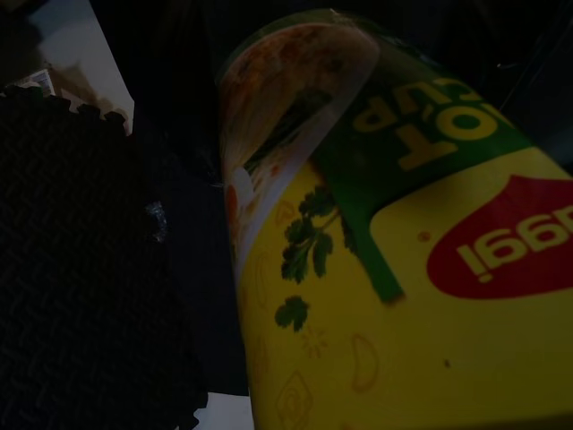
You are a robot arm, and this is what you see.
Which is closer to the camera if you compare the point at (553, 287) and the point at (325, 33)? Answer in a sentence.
The nearer one is the point at (553, 287).
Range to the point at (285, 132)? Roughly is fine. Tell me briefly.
Depth: 7 centimetres.
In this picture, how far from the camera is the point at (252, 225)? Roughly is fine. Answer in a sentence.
Its depth is about 7 centimetres.
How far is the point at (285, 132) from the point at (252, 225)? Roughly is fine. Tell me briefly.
Roughly 2 centimetres.
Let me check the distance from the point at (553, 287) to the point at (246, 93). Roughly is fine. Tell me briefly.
Straight line: 7 centimetres.
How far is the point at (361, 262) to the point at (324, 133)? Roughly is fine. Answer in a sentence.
My estimate is 2 centimetres.
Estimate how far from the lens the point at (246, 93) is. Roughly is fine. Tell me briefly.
8 centimetres, roughly.
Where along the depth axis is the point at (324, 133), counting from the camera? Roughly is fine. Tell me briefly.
Roughly 6 centimetres.
